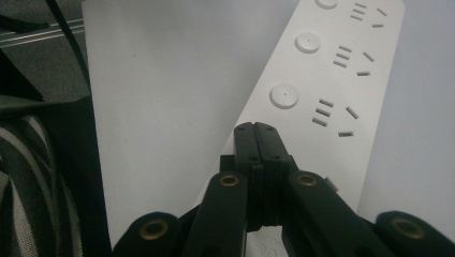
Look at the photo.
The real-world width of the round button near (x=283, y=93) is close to 1.5 cm.
